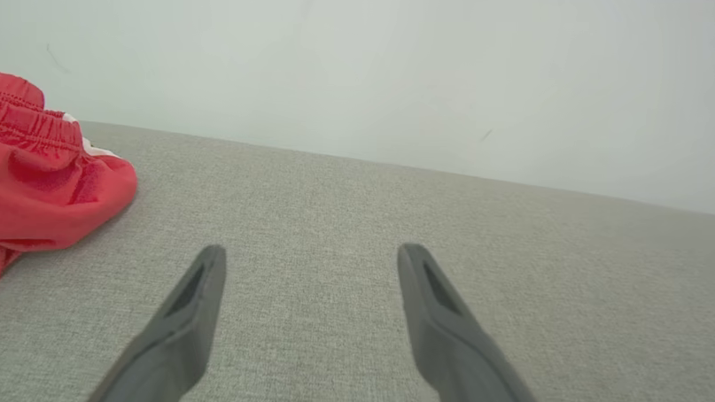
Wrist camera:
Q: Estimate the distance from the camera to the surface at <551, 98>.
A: 24.1 inches
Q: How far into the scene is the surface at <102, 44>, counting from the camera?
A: 20.7 inches
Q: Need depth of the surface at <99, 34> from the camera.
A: 20.5 inches
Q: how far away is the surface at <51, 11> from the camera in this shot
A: 19.8 inches
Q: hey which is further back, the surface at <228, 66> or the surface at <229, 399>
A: The surface at <228, 66>
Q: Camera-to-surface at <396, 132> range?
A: 24.2 inches
